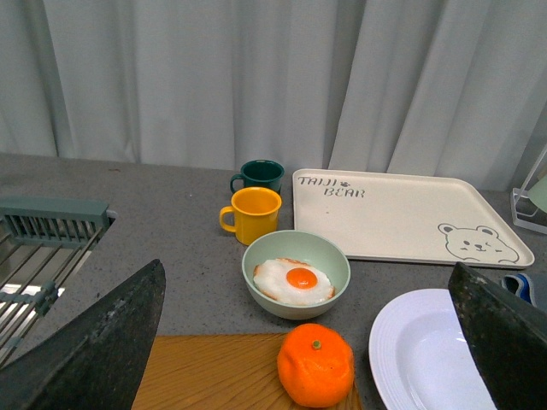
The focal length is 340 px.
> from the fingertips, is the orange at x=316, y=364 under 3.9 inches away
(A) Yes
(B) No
B
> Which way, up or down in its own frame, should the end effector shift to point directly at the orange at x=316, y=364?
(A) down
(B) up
A
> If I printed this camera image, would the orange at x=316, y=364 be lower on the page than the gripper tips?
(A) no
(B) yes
B
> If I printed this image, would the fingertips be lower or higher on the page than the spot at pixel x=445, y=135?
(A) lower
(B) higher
A
